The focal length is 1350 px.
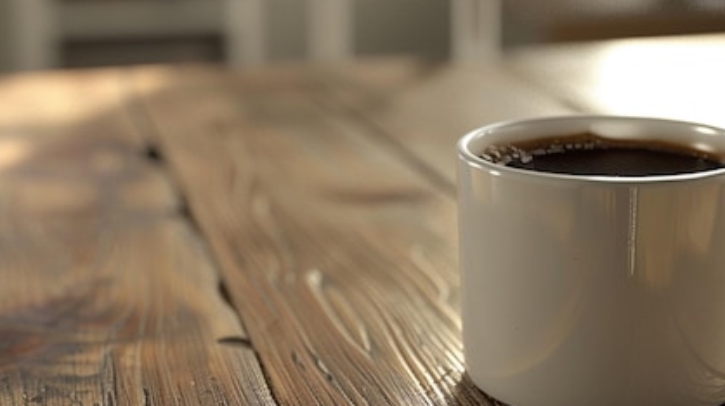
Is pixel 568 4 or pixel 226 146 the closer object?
pixel 226 146

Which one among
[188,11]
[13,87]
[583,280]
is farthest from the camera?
[188,11]

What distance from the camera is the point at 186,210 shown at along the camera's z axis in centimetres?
91

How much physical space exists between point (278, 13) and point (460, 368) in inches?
126

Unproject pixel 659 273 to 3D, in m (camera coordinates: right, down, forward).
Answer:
(0.12, 0.03, 0.54)

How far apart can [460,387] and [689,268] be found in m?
0.12

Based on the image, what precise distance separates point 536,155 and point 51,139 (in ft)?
2.00

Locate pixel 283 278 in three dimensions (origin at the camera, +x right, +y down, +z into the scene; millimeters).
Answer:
(-45, 43, 765)

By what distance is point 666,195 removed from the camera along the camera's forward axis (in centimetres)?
53

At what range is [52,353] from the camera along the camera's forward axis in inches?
26.1

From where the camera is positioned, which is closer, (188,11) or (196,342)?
(196,342)

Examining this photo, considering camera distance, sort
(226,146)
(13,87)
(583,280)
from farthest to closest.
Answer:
(13,87), (226,146), (583,280)

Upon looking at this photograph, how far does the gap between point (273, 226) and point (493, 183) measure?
331mm

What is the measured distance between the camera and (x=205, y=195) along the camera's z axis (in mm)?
940

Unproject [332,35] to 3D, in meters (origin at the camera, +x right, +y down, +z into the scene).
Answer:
(-0.07, -0.41, 3.32)

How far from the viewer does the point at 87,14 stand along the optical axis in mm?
3259

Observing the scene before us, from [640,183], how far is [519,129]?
0.34ft

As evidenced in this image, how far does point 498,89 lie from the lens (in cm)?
123

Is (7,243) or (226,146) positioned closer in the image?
(7,243)

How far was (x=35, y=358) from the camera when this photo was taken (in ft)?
2.15

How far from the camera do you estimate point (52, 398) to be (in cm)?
60

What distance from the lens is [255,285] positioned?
0.75 metres

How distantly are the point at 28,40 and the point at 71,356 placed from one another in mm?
2731
